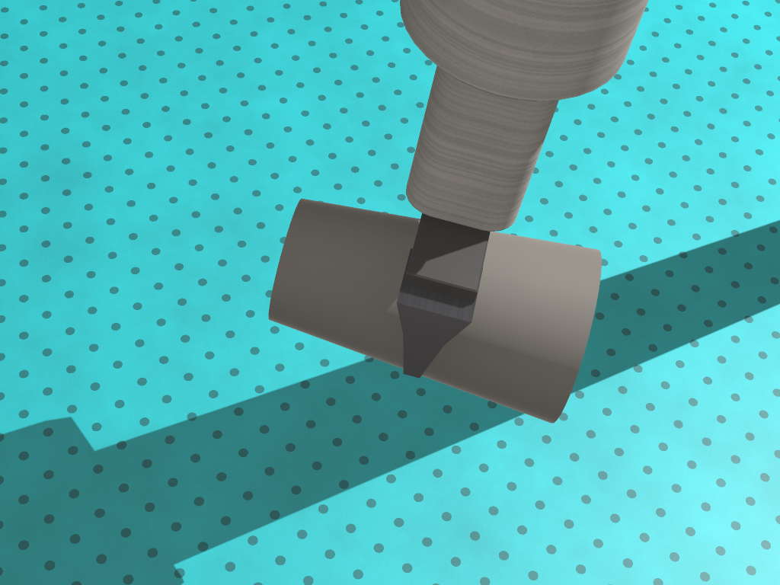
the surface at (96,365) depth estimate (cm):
79
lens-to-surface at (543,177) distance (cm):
91
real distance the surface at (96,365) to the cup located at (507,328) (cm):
43
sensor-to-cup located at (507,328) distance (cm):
43
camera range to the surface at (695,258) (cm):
88
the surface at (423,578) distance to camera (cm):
73
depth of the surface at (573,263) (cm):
44
